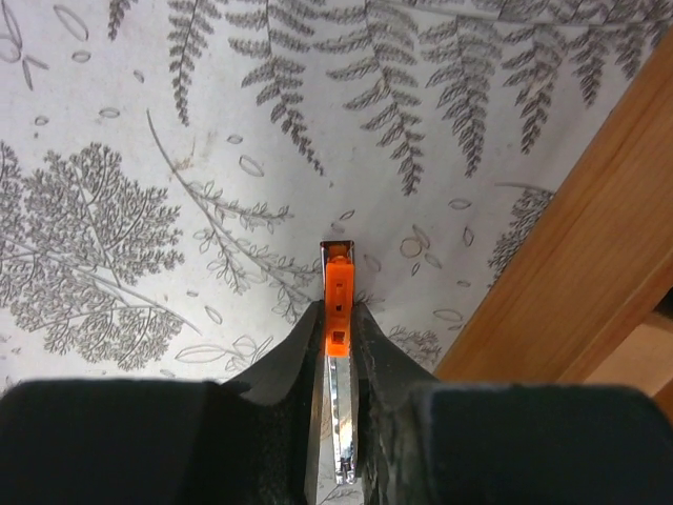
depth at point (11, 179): 0.13 meters
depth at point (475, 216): 0.13 meters
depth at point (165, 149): 0.13 meters
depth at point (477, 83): 0.12 meters
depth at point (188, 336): 0.16 meters
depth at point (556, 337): 0.11 meters
